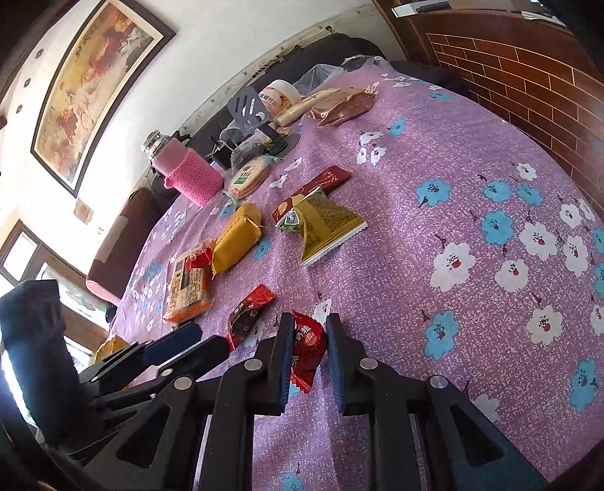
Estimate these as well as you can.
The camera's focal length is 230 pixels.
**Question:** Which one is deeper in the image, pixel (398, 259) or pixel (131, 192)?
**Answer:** pixel (131, 192)

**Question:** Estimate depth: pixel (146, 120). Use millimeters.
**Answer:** ~1211 mm

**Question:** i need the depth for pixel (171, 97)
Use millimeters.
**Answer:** ~1142 mm

